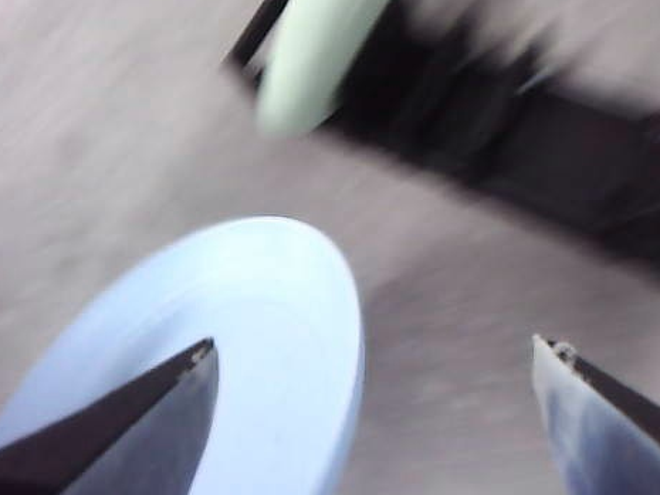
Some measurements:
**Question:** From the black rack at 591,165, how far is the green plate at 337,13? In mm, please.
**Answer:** 216

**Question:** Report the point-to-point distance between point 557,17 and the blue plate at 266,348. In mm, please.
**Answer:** 386

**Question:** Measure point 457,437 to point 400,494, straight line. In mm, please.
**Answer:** 54

